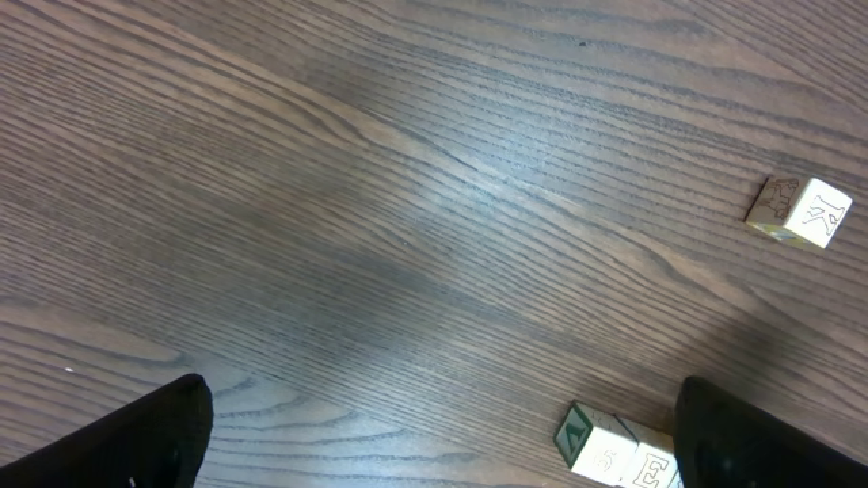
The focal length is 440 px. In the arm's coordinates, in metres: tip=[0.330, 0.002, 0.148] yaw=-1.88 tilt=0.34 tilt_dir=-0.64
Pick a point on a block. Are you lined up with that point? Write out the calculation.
Block: at (800, 209)
Going straight down, the gripper lands at: (403, 266)
Error right in the image ≈ 0.213 m
Error up in the image ≈ 0.034 m
Image right, in the arm's axes = (cos(yaw), sin(yaw)) = (cos(-1.88), sin(-1.88)) = (-0.304, -0.953)
Image up, in the arm's axes = (-sin(yaw), cos(yaw)) = (0.953, -0.304)
Move = error right × image right + error up × image up = 0.213 × (-0.304, -0.953) + 0.034 × (0.953, -0.304) = (-0.032, -0.213) m
New position = tip + move = (0.330, 0.002) + (-0.032, -0.213) = (0.298, -0.211) m
Length of the move = √((-0.032)² + (-0.213)²) = 0.215 m
Lined up (within 0.02 m)? 0.215 ≥ 0.02, so no
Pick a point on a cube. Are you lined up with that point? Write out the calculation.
Cube: at (653, 469)
Going straight down, the gripper lands at: (403, 266)
Error right in the image ≈ 0.142 m
Error up in the image ≈ -0.115 m
Image right, in the arm's axes = (cos(yaw), sin(yaw)) = (cos(-1.88), sin(-1.88)) = (-0.304, -0.953)
Image up, in the arm's axes = (-sin(yaw), cos(yaw)) = (0.953, -0.304)
Move = error right × image right + error up × image up = 0.142 × (-0.304, -0.953) + (-0.115) × (0.953, -0.304) = (-0.153, -0.100) m
New position = tip + move = (0.330, 0.002) + (-0.153, -0.100) = (0.177, -0.098) m
Length of the move = √((-0.153)² + (-0.100)²) = 0.183 m
Lined up (within 0.02 m)? 0.183 ≥ 0.02, so no
